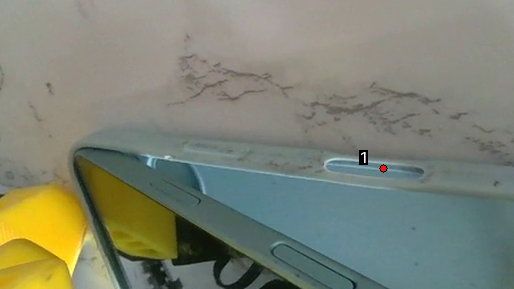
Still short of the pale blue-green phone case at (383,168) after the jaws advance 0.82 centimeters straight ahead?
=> Yep
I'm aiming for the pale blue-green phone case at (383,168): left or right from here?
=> Right, judging by the image.
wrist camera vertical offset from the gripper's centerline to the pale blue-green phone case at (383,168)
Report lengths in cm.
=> It's 1.7 centimeters up.
